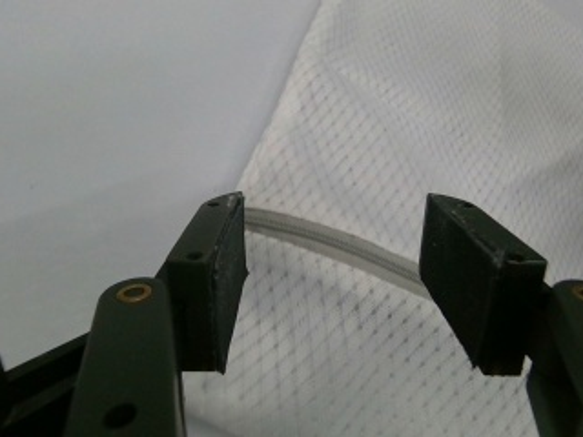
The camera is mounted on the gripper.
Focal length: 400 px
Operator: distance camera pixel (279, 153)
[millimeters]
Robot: 194 mm
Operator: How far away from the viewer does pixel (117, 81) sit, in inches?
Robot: 7.1 in
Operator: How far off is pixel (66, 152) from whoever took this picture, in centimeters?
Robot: 16.1 cm
